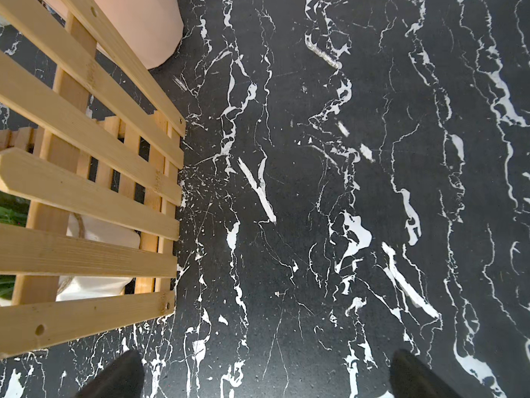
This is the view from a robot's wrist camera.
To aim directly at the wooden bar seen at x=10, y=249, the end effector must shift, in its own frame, up.
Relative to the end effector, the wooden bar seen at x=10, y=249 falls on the left.
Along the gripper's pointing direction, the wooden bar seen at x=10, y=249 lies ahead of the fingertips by 38 mm.
